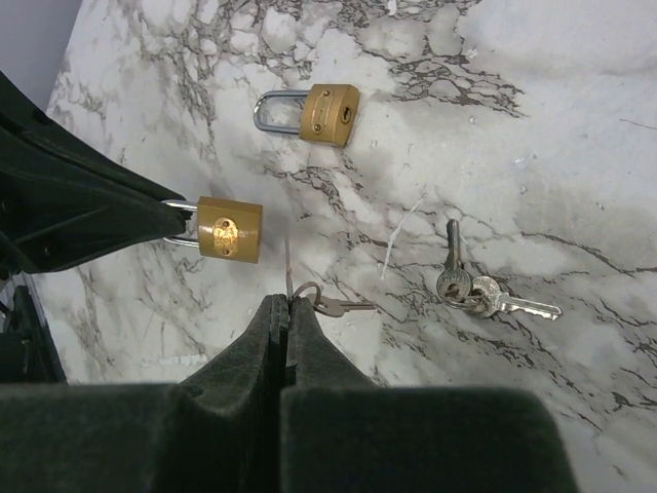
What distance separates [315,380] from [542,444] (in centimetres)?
5.1

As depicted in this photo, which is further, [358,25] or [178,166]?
[178,166]

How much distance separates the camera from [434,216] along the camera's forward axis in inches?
7.61

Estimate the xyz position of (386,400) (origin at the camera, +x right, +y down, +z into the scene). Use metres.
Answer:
(0.004, 0.012, 0.034)

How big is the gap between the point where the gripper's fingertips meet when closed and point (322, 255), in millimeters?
84

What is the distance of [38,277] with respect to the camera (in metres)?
0.50

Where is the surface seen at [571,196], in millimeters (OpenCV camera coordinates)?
(86, -18, 161)

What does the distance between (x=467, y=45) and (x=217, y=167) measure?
173mm

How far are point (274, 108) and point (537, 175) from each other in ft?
0.52

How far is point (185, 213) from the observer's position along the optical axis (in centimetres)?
21.8

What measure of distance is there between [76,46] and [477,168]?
52.3 centimetres

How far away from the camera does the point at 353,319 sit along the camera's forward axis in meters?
0.21

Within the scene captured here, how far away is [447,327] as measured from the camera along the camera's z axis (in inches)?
7.24

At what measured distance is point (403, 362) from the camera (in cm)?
19.4

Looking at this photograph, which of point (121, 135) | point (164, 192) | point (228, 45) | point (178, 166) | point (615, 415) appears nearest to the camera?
point (615, 415)

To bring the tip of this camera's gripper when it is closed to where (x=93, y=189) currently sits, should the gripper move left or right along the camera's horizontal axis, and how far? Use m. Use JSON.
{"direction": "left", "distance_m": 0.094}

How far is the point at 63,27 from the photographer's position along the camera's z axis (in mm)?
564

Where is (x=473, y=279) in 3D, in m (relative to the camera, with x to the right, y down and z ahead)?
(0.057, 0.013, 0.178)

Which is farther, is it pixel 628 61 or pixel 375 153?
pixel 375 153

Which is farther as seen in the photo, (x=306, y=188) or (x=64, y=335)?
(x=64, y=335)

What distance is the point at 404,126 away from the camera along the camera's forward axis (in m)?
0.21

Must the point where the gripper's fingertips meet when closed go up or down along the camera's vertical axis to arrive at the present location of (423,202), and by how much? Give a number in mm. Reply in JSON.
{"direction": "up", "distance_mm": 39}

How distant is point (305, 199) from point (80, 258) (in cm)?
11.9

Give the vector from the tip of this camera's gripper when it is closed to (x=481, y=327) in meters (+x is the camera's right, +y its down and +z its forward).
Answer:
(0.072, 0.012, 0.027)

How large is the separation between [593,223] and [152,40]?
1.232ft

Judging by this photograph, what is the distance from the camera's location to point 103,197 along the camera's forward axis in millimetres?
201

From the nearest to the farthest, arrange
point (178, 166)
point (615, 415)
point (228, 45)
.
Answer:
point (615, 415), point (228, 45), point (178, 166)
